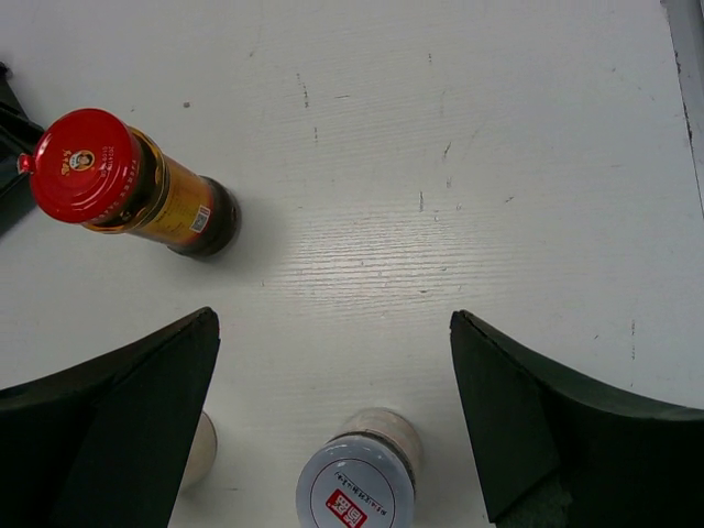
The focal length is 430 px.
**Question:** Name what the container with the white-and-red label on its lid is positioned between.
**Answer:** the two dark gripper fingers

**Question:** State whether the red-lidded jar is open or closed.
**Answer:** The red-lidded jar is closed.

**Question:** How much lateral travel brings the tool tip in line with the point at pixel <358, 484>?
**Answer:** 9 mm right

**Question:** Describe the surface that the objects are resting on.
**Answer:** They are on a white surface with fine grain lines and small dark scuff marks.

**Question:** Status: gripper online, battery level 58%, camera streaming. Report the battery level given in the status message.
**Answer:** 58%

